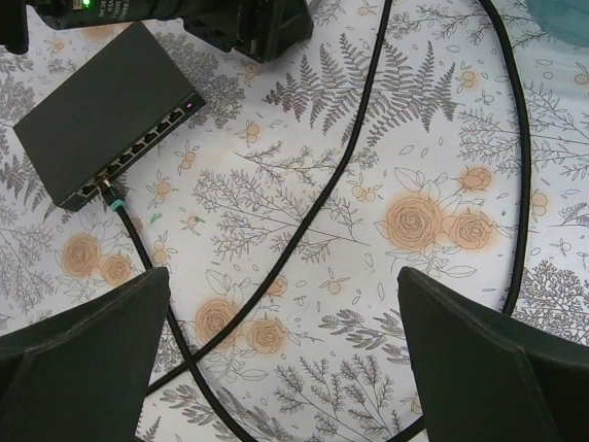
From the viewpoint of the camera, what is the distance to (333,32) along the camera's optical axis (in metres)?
0.350

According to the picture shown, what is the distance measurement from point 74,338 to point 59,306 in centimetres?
32.3

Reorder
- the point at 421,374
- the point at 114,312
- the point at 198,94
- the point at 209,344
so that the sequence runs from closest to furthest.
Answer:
the point at 114,312, the point at 421,374, the point at 209,344, the point at 198,94

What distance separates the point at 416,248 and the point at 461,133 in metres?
0.096

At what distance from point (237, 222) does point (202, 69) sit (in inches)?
5.87

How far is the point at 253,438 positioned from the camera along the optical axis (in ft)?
0.979

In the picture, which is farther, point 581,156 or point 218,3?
point 581,156

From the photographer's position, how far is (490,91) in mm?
313

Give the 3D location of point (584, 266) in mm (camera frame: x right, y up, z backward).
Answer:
(198, -31, -277)

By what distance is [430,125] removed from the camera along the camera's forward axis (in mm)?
318

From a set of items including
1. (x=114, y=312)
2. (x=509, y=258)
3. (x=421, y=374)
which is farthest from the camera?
(x=509, y=258)

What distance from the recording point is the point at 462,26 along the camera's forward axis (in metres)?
0.327

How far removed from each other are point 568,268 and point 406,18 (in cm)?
23.1

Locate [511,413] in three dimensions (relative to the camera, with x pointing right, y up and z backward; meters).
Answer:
(0.040, -0.035, -0.074)

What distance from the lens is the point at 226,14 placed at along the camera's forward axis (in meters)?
0.268

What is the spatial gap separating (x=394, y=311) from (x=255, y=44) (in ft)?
0.705

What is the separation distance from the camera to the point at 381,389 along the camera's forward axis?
288mm

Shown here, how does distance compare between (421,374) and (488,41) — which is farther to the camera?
(488,41)

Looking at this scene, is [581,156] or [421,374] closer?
[421,374]

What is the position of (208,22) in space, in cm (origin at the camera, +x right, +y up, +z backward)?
(-6.0, 13.9, -28.1)

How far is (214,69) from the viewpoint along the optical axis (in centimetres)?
36.8

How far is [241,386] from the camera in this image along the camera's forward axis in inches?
12.15

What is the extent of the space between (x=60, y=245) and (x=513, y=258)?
1.245ft
